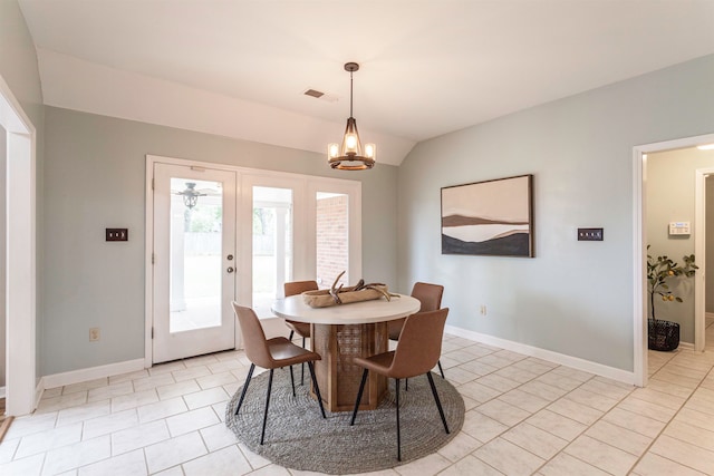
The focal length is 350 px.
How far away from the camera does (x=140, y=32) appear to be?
2.35m

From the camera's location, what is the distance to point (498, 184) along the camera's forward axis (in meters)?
3.89

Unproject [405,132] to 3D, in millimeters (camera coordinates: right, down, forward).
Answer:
(624, -1363, 4473)

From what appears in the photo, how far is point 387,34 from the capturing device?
2.33 meters

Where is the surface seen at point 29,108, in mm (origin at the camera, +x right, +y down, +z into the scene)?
(-2256, -892, 2396)

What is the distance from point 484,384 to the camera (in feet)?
9.73

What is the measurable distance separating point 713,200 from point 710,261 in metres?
0.95

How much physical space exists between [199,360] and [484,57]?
148 inches

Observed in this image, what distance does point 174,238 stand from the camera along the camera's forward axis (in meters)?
3.46

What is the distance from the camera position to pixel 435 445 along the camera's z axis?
2070mm

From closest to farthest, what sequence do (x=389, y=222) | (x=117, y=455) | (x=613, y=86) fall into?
1. (x=117, y=455)
2. (x=613, y=86)
3. (x=389, y=222)

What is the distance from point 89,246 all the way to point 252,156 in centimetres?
176

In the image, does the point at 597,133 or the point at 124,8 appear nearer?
the point at 124,8

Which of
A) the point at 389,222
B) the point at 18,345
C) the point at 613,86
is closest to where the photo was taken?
the point at 18,345

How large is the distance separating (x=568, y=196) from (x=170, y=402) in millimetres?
3909

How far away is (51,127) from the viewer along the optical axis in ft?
9.52

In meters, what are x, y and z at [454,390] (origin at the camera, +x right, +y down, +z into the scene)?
(0.79, 1.23, 2.81)

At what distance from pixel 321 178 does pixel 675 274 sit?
4.22m

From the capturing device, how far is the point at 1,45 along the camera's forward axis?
1781mm

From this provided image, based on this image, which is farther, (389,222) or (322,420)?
(389,222)

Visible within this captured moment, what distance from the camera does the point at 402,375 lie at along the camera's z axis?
2.01 m

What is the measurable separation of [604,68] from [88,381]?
505cm

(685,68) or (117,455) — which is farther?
(685,68)
